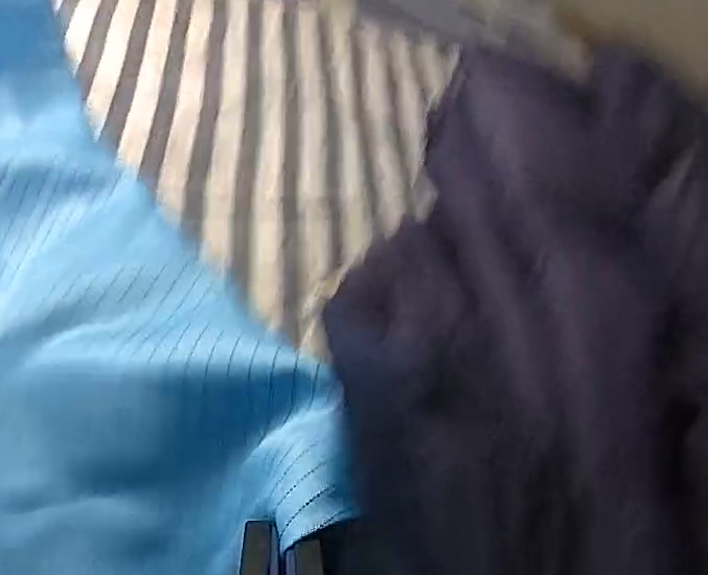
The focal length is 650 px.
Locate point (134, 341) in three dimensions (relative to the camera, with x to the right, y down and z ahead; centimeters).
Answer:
(-6.2, 1.5, 17.4)

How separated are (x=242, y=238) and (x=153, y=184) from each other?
0.048m

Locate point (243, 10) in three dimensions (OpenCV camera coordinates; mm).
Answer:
(-68, -183, 393)

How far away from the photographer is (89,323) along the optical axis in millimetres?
180

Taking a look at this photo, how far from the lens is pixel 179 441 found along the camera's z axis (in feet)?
0.534

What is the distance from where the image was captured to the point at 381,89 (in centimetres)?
40.2

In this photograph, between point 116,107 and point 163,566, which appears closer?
point 163,566

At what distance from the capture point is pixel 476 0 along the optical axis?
61.5 cm

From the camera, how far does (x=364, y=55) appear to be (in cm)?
41.8

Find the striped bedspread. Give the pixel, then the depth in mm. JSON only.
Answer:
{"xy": [250, 95], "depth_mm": 346}

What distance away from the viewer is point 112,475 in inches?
6.29

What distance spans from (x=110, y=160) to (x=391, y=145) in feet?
0.588

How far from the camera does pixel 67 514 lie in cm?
15.3

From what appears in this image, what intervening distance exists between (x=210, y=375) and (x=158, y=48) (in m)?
0.245

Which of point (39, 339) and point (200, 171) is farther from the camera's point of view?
point (200, 171)

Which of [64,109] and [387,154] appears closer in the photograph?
[64,109]

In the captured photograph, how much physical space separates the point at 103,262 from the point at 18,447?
0.067m

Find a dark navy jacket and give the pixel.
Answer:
[661,410]

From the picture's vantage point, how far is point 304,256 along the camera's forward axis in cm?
29.9
